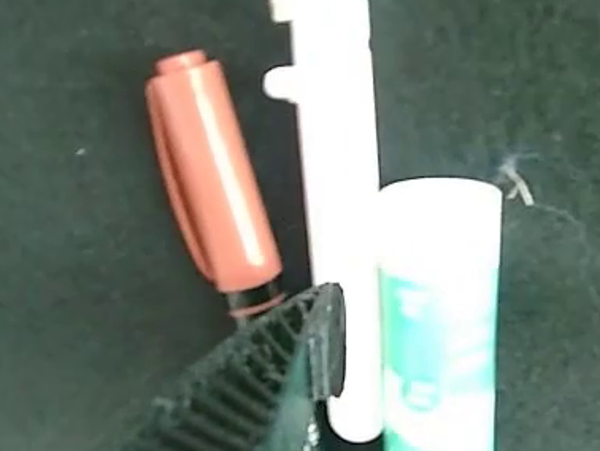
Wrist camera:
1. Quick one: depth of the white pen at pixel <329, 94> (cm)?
13.2 cm
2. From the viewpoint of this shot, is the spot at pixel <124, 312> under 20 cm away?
Yes
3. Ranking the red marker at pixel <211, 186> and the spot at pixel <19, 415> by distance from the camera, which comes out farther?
The spot at pixel <19, 415>
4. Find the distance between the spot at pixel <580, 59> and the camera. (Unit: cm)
13.8 cm
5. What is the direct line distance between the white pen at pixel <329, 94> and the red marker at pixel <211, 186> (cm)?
3.2 cm
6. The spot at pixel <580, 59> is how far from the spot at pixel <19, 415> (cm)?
14.7 cm
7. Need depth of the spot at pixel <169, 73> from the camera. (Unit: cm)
14.3 cm
